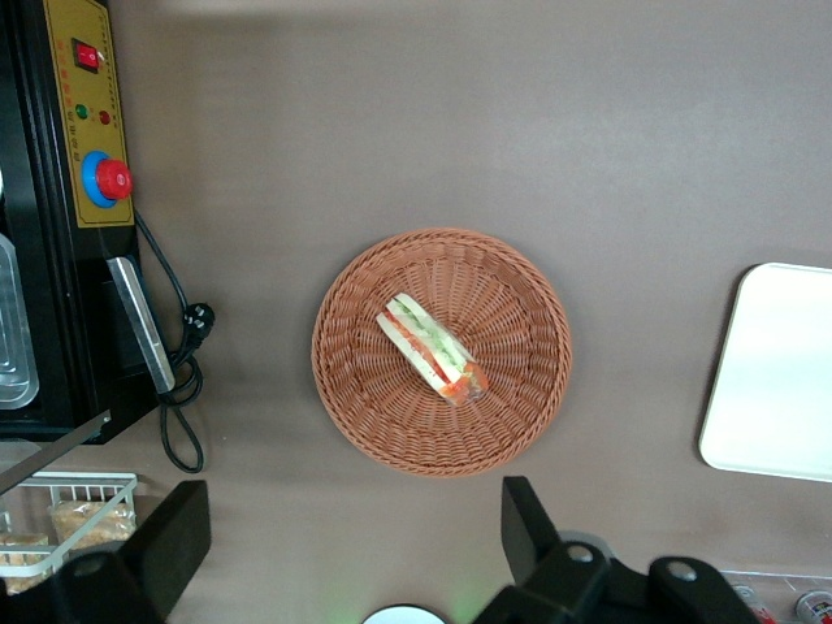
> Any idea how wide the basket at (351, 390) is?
29.5 cm
